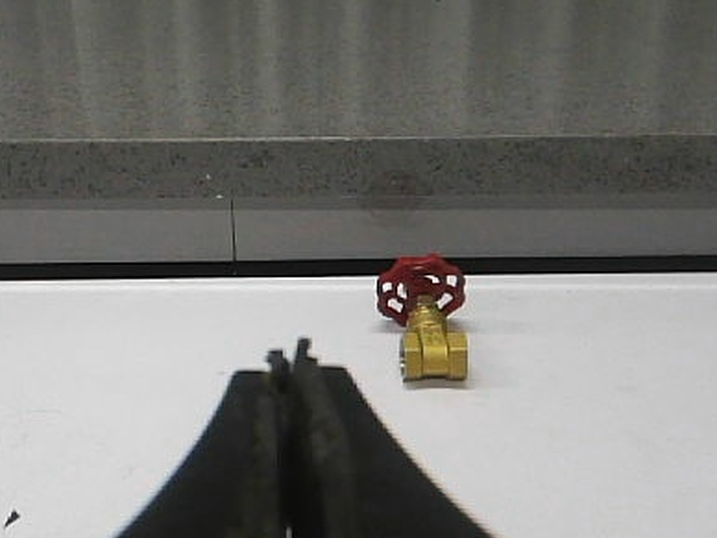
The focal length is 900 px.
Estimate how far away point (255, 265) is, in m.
0.60
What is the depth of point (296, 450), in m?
0.11
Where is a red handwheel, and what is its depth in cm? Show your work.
Location: (416, 278)
Opposite edges: (378, 293), (462, 284)
Size in pixels = sqrt((462 - 378)**2 + (293 - 284)**2) = 84 px
Physical size ~ 4.8 cm
Depth = focal length * physical size / size in pixels = 900 * 4.8 / 84 = 51.4 cm
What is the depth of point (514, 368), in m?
0.49
